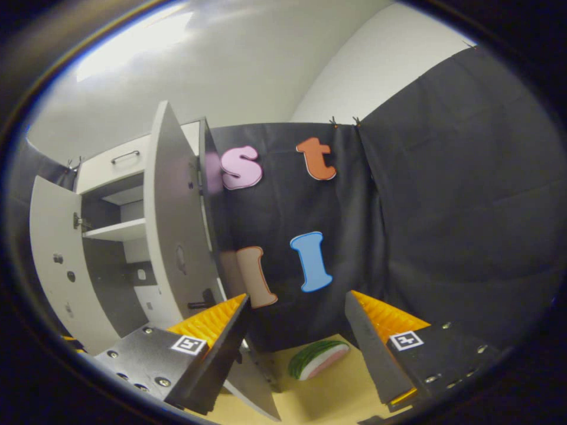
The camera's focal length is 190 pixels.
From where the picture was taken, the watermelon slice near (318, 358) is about 51 cm away.
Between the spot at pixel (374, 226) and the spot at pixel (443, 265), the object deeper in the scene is the spot at pixel (374, 226).
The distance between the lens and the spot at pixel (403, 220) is 80 cm.
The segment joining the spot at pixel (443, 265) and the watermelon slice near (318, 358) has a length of 68 cm.
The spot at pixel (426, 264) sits 66 cm from the camera.
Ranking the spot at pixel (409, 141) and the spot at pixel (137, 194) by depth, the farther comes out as the spot at pixel (409, 141).
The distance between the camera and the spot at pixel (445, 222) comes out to 58 cm.
